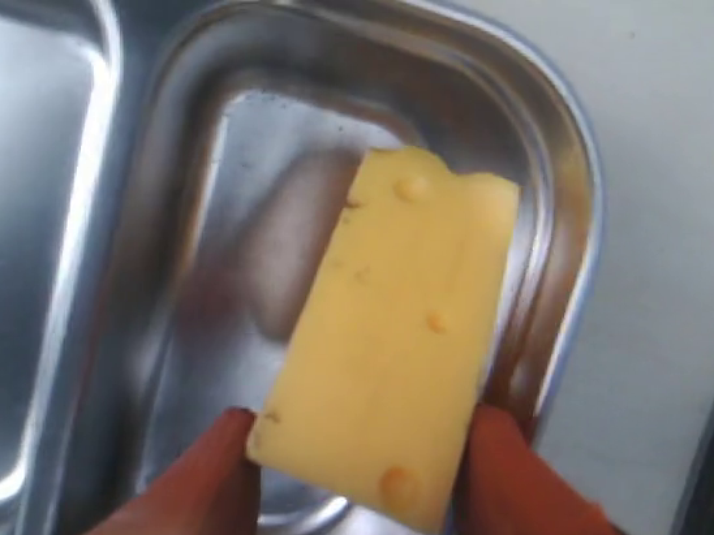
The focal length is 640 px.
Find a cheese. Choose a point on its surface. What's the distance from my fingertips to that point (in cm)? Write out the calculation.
Where the fingertips would meet: pixel (362, 456), depth: about 12.0 cm
Cheese: pixel (365, 415), depth: about 9.9 cm
Ahead = object depth - fingertip depth = 9.9 - 12.0 = -2.1 cm
Right of the fingertips: about 0.1 cm
Down from the fingertips: about -1.2 cm
Total distance = sqrt(ahead^2 + right^2 + down^2) = sqrt((-2.1)^2 + 0.1^2 + (-1.2)^2) = 2.4 cm
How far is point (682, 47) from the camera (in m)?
0.179
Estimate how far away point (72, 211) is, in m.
0.161
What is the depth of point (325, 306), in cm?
10.4
